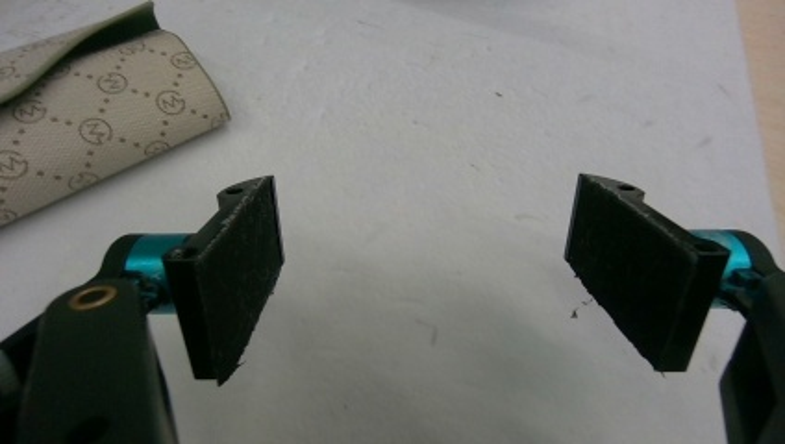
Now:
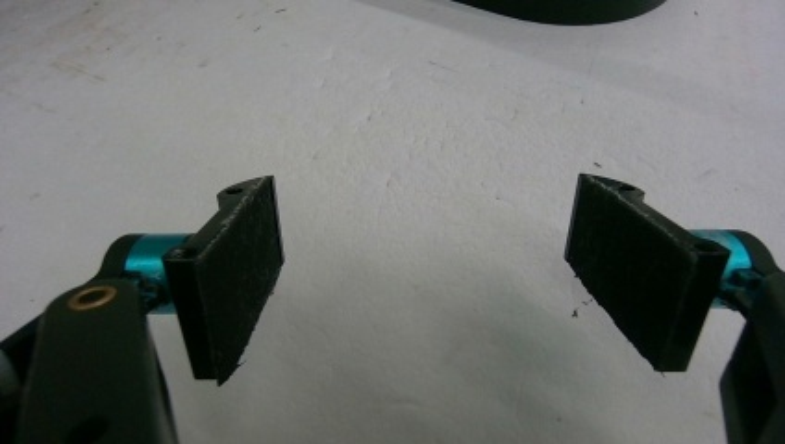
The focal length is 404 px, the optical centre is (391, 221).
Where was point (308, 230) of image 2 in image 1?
[252, 151]
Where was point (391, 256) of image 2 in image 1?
[322, 166]
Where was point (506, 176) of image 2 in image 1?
[419, 105]
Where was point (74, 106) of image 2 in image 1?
hidden
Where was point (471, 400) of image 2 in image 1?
[385, 261]
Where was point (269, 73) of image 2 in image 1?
[214, 34]
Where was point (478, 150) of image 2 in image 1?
[397, 87]
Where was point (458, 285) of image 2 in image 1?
[377, 184]
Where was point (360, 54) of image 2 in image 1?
[295, 17]
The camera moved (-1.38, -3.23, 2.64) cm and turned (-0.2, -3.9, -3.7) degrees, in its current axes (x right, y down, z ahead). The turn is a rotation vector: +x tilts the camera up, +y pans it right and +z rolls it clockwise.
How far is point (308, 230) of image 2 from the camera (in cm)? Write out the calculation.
In image 1: (252, 151)
Lens distortion: small
Corrected for the turn = (252, 151) rotated by (0.2, 3.9, 3.7) degrees = (287, 143)
Shift in y = 143 - 230 = -87 px
Pixels from centre = 143 - 221 = -78 px
Depth = (focal length * move down - pixels from centre * move ahead) / shift = (404 * (-3.23) - (-78) * 2.64) / (-87) = (-1304.92 - (-205.92)) / (-87) = -1099 / (-87) = 12.6 cm
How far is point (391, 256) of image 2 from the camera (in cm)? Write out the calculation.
In image 1: (322, 166)
Lens distortion: small
Corrected for the turn = (322, 166) rotated by (0.2, 3.9, 3.7) degrees = (354, 162)
Shift in y = 162 - 256 = -94 px
Pixels from centre = 162 - 221 = -59 px
Depth = (focal length * move down - pixels from centre * move ahead) / shift = (404 * (-3.23) - (-59) * 2.64) / (-94) = (-1304.92 - (-155.76)) / (-94) = -1149.16 / (-94) = 12.2 cm
